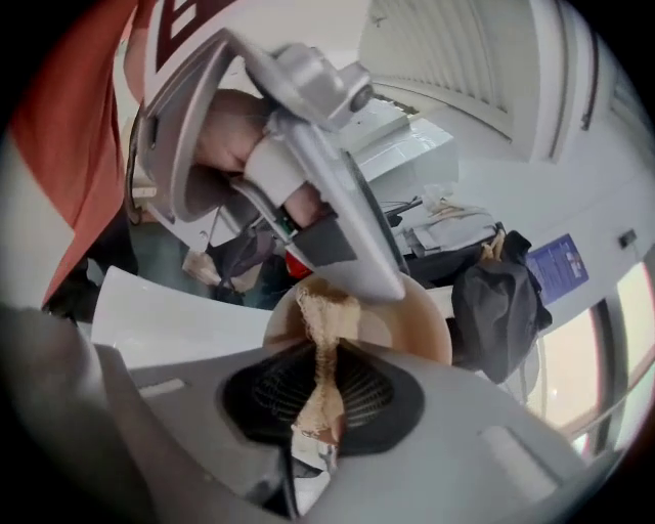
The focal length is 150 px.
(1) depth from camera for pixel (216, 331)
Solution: approximately 0.266 metres
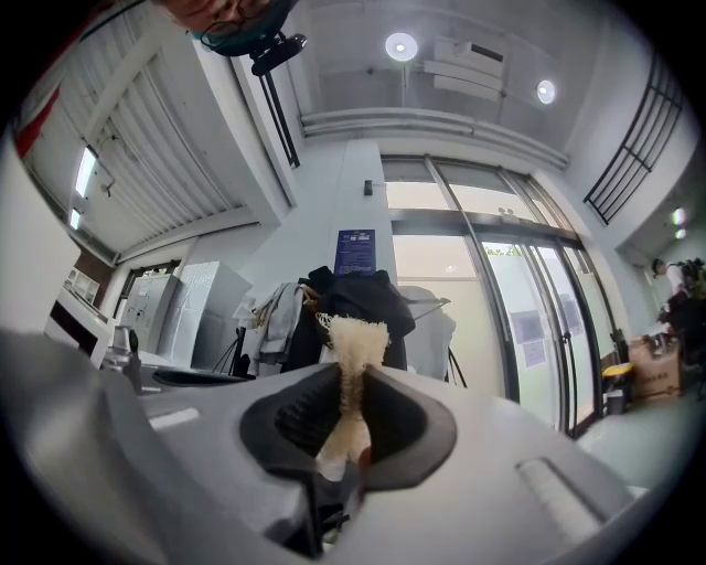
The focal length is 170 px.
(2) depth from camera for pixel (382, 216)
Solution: approximately 1.413 metres
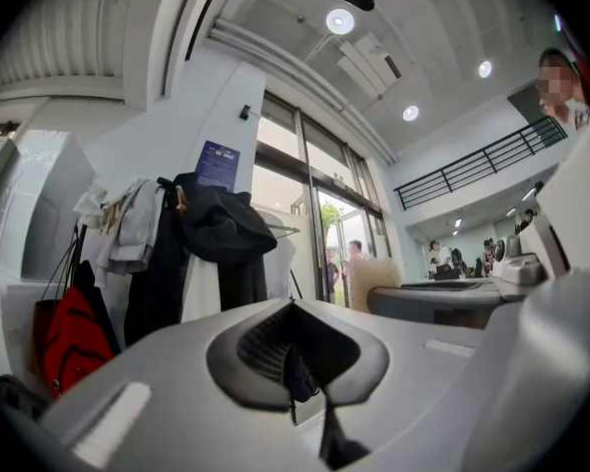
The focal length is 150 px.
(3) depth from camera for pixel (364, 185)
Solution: approximately 3.977 metres
